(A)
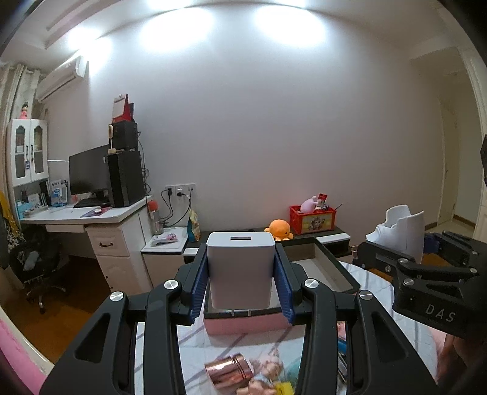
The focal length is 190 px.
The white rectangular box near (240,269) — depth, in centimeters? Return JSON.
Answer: {"estimate_cm": 10.3}
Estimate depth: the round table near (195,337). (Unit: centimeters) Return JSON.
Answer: {"estimate_cm": 24.5}
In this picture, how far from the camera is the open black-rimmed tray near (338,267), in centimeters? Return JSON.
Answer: {"estimate_cm": 34.2}
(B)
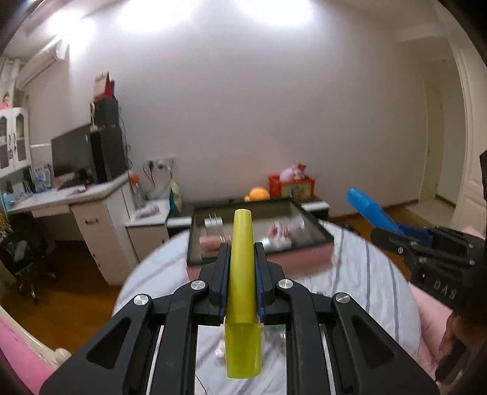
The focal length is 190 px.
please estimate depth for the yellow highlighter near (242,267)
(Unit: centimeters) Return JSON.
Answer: {"estimate_cm": 9.4}
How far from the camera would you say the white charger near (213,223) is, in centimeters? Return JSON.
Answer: {"estimate_cm": 41.3}
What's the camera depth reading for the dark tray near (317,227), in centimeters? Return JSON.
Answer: {"estimate_cm": 38.2}
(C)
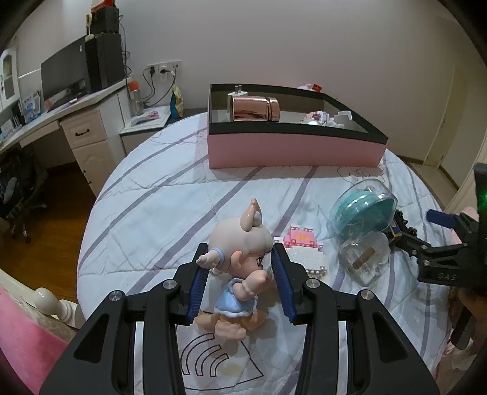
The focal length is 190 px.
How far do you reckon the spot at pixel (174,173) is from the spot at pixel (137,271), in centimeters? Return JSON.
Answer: {"estimate_cm": 12.2}
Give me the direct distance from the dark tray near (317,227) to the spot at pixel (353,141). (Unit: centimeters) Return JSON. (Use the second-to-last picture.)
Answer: {"estimate_cm": 163.1}
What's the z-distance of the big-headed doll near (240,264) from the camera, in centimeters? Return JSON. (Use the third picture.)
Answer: {"estimate_cm": 9.2}
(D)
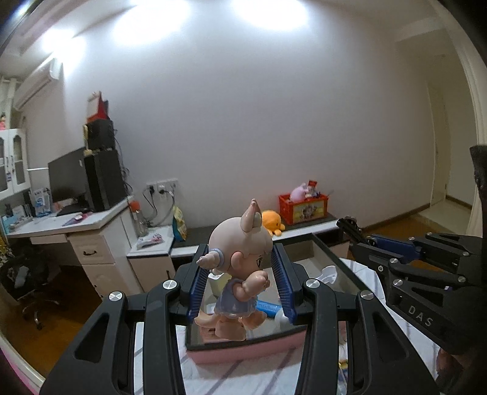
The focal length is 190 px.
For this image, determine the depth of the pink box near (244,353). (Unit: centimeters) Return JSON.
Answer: {"estimate_cm": 18.4}
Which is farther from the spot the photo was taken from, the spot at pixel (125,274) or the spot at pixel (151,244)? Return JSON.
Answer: {"estimate": "spot at pixel (151,244)"}
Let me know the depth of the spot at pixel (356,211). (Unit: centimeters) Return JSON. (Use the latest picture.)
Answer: {"estimate_cm": 157.4}
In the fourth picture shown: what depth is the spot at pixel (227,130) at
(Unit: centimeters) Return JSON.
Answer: {"estimate_cm": 123.9}
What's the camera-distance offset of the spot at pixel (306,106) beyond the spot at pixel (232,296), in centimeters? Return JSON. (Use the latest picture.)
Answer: {"estimate_cm": 117.0}
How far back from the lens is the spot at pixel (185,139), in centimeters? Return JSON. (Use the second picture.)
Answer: {"estimate_cm": 131.8}
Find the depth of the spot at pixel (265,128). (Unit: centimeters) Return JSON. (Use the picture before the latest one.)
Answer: {"estimate_cm": 19.6}
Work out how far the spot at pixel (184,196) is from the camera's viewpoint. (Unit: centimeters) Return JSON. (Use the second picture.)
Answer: {"estimate_cm": 147.1}
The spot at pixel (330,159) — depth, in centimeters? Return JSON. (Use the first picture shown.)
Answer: {"estimate_cm": 140.7}
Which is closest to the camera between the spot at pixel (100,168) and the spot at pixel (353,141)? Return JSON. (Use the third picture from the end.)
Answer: {"estimate": "spot at pixel (100,168)"}
